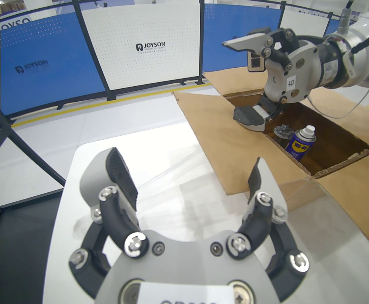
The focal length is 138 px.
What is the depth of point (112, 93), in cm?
208.8
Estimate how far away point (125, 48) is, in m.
1.765
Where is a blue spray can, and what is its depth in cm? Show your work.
Pixel: (301, 144)
Edge pixels: (293, 134), (310, 147)
Size in pixels = √((310 - 293)² + (147 - 134)²) = 21 px
Real size ≈ 4.5 cm
Distance = focal length · real size / size in pixels = 138 · 4.5 / 21 = 29.6 cm
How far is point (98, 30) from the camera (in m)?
1.529
